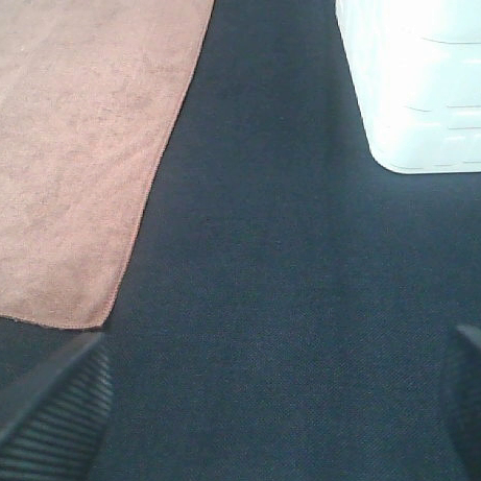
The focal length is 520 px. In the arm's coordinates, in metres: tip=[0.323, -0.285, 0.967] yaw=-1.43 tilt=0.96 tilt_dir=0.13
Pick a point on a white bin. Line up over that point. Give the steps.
White bin: at (472, 94)
Where the gripper would land: below the picture
Gap right in the picture ≈ 0.151 m
Gap up in the picture ≈ 0.253 m
Picture right, in the arm's axes = (cos(yaw), sin(yaw)) = (cos(-1.43), sin(-1.43)) = (0.140, -0.990)
Picture up, in the arm's axes = (-sin(yaw), cos(yaw)) = (0.990, 0.140)
Move = gap right × picture right + gap up × picture up = 0.151 × (0.140, -0.990) + 0.253 × (0.990, 0.140) = (0.272, -0.114) m
Target = tip + move = (0.323, -0.285) + (0.272, -0.114) = (0.595, -0.399) m
Length of the move = √(0.272² + (-0.114)²) = 0.295 m
Lined up to begin with (within 0.02 m)? 0.295 ≥ 0.02, so no
